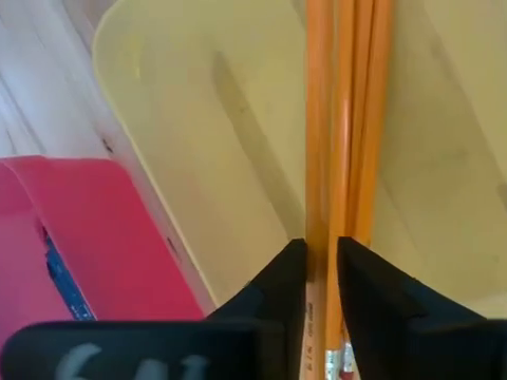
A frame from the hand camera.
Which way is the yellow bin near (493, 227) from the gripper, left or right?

It's right for the yellow bin near (493, 227).

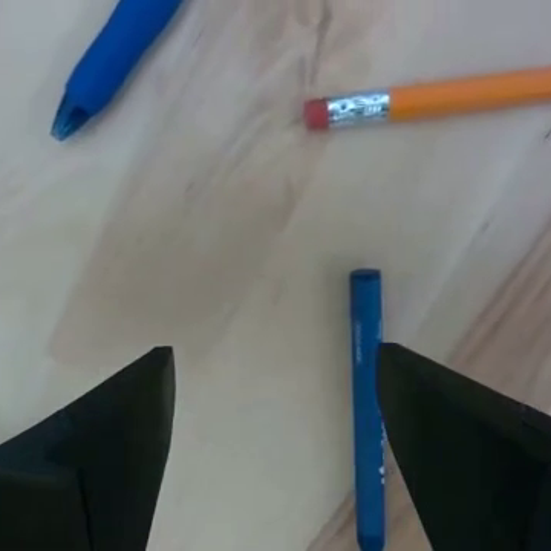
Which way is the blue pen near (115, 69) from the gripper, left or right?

It's left for the blue pen near (115, 69).

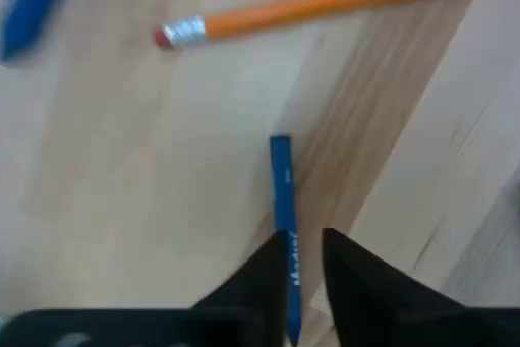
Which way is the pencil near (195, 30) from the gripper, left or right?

It's left for the pencil near (195, 30).

